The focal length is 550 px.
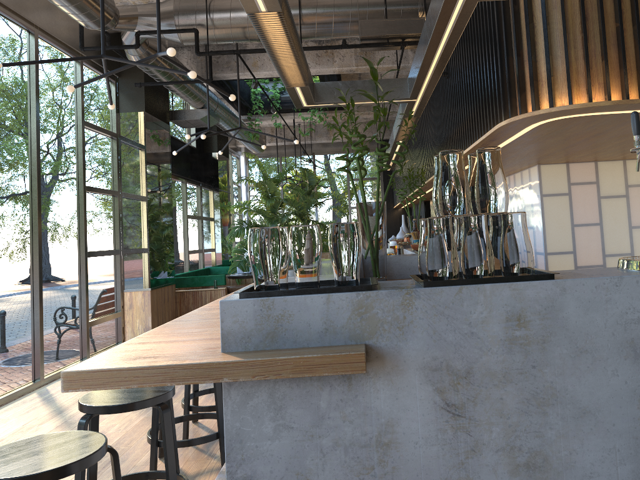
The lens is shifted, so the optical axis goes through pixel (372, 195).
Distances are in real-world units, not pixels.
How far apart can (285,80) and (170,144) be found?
23.4ft

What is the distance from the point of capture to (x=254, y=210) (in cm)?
1210

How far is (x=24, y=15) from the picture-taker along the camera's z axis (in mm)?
5675

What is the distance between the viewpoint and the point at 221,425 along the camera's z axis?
3.32 m

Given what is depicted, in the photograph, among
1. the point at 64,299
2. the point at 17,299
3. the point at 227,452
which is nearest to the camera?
the point at 227,452

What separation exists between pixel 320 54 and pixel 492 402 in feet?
25.4

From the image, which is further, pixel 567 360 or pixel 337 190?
pixel 337 190

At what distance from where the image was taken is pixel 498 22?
3762 mm

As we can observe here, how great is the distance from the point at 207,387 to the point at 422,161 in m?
4.59

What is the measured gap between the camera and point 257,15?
2334 mm

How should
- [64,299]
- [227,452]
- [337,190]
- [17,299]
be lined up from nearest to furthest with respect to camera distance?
1. [227,452]
2. [17,299]
3. [64,299]
4. [337,190]

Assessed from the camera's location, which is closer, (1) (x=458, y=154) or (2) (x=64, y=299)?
(1) (x=458, y=154)

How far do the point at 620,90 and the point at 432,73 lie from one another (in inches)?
44.1

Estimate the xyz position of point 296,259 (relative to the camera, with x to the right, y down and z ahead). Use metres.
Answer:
(-0.24, 0.20, 1.73)

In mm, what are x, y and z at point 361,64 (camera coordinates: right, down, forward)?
(-182, -2072, 8740)

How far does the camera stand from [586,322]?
5.40 feet

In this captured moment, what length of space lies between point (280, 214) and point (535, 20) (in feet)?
29.8

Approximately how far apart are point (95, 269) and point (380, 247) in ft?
16.7

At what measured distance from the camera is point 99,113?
7.43 meters

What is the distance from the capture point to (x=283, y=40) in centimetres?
266

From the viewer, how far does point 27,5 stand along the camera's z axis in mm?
5739

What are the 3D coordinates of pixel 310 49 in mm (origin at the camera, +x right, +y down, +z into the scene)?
(-646, -1506, 5703)

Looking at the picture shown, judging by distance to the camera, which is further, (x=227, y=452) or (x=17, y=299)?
(x=17, y=299)
